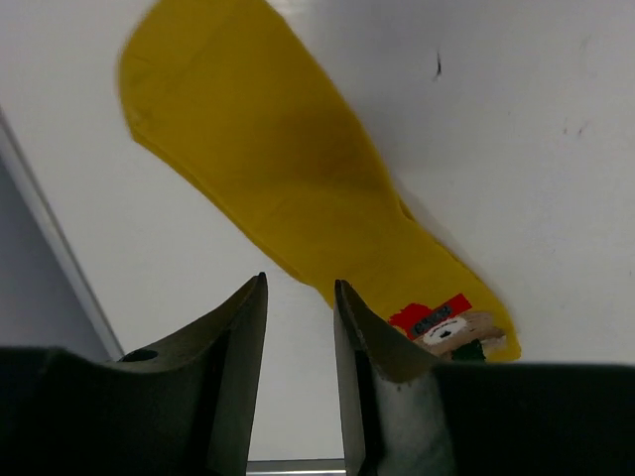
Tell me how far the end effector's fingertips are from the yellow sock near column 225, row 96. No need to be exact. Roughly 10 cm.
